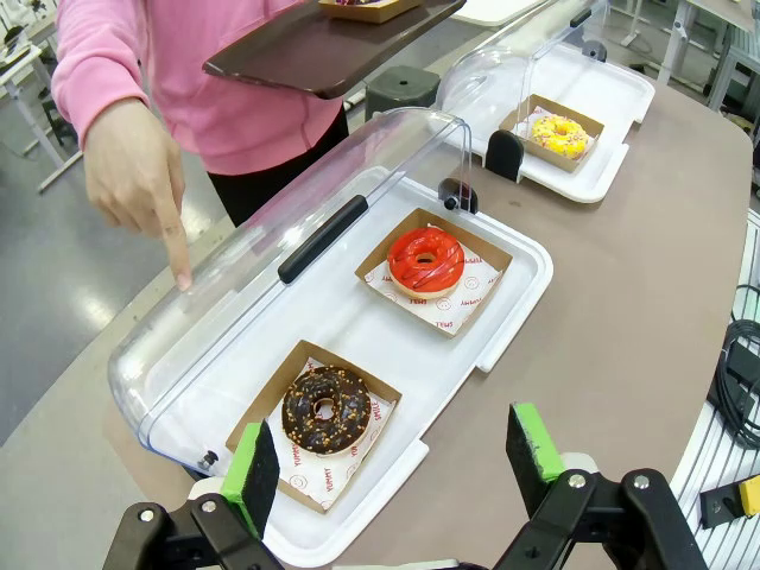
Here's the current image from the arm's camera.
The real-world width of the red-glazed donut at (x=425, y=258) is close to 88 mm.
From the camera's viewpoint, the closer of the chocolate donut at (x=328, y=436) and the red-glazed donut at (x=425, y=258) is the chocolate donut.
